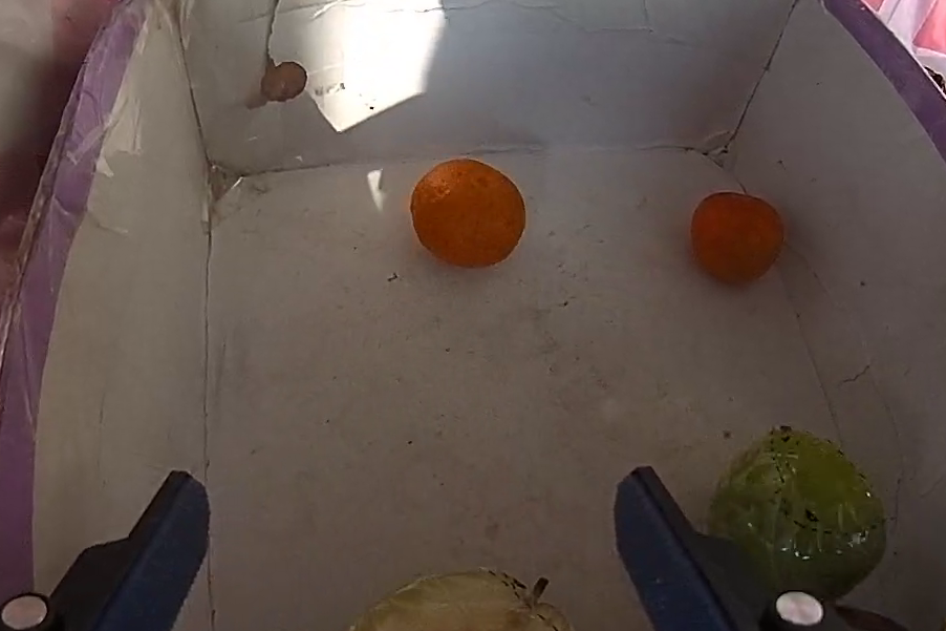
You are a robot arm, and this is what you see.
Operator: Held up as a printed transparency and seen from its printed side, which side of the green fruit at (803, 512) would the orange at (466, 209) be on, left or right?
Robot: Left
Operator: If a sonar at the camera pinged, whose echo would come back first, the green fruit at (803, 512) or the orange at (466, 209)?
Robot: The green fruit
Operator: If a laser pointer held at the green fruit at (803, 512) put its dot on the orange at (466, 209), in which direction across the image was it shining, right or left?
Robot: Left
